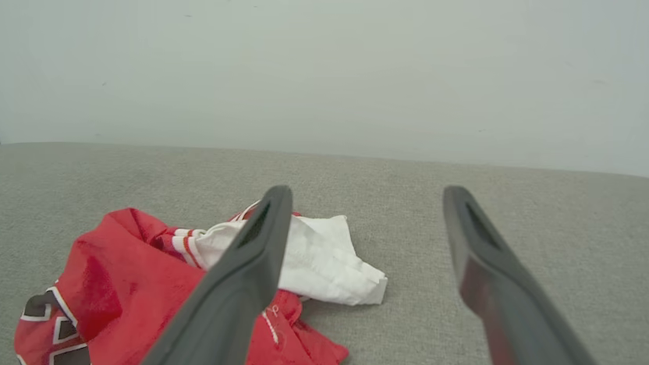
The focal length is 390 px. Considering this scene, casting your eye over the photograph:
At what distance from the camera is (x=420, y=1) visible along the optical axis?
21.21 inches

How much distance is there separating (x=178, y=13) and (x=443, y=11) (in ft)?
1.394

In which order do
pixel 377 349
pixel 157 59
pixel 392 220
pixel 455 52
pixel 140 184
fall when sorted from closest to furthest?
pixel 377 349
pixel 392 220
pixel 140 184
pixel 455 52
pixel 157 59

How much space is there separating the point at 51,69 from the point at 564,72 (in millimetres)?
911

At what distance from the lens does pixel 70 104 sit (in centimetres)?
78.8

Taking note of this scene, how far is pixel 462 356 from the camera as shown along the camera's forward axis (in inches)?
9.90

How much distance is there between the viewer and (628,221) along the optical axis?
0.357 meters

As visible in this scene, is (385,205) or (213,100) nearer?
(385,205)

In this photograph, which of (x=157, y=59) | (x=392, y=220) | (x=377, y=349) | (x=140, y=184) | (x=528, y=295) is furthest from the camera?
(x=157, y=59)

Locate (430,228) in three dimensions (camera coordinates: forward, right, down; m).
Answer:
(0.363, 0.103, 0.044)

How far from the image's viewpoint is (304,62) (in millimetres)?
626

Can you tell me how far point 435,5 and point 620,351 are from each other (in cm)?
48.1

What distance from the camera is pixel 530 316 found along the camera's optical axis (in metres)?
0.065

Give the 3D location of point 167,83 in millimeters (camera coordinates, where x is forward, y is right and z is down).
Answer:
(709, -282, -179)

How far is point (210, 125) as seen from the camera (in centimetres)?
73.5

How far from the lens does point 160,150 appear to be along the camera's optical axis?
57.5cm

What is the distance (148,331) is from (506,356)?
0.727 ft

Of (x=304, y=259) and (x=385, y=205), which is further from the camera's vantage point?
(x=385, y=205)

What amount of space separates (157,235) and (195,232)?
2.9 cm

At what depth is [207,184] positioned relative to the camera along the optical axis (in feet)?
1.514

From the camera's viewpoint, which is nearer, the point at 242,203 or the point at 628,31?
the point at 242,203

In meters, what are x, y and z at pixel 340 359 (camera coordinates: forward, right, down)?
(0.247, 0.011, 0.114)

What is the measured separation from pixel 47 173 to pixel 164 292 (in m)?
0.395
